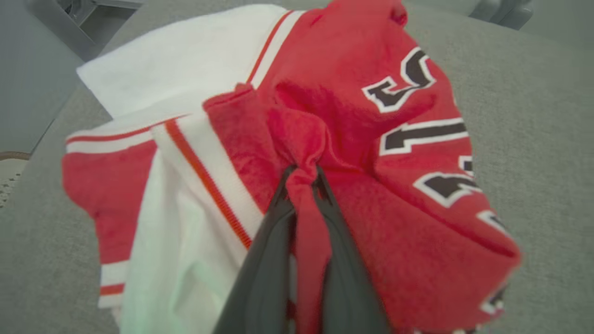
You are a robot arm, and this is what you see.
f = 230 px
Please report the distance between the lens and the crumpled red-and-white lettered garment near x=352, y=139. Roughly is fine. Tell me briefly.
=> I'd say 0.10 m.
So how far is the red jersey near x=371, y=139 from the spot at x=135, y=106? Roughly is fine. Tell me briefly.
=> About 0.14 m apart.
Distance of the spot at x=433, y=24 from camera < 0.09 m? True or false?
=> false
